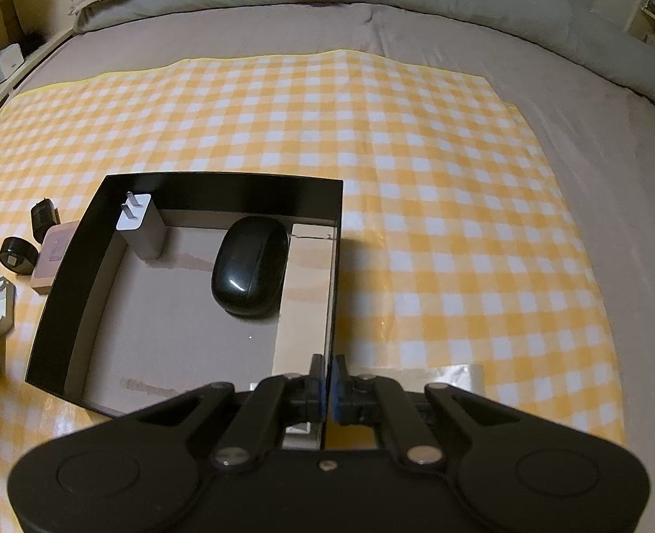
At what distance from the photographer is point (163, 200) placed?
0.249 meters

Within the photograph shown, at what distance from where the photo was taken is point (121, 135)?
0.349 metres

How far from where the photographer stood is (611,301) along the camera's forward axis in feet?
0.855

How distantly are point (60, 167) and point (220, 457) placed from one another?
1.513 feet

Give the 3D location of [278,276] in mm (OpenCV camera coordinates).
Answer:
(-35, 7, 235)

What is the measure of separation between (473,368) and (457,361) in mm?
16

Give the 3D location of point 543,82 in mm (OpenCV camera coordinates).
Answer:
(452, -395, 502)

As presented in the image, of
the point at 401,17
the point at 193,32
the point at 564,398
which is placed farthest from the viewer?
the point at 401,17

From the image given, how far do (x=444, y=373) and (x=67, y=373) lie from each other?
0.283 metres

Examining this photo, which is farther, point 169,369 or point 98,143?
point 98,143

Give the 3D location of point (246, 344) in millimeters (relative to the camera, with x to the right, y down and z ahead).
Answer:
(-59, 56, 229)

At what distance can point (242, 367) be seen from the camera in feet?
0.724

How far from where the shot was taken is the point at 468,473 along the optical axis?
0.046 metres

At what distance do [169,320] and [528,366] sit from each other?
0.294 meters

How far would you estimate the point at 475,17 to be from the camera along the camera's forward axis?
613 mm

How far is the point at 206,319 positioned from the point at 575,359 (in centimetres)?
32.3

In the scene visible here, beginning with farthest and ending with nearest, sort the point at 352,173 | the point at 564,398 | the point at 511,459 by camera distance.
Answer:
the point at 352,173, the point at 564,398, the point at 511,459

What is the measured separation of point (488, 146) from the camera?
1.193 ft

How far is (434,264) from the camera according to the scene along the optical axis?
0.886 feet

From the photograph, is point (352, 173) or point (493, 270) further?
point (352, 173)

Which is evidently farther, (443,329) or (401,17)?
(401,17)

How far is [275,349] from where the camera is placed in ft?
0.695

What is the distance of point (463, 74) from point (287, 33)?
1.080ft
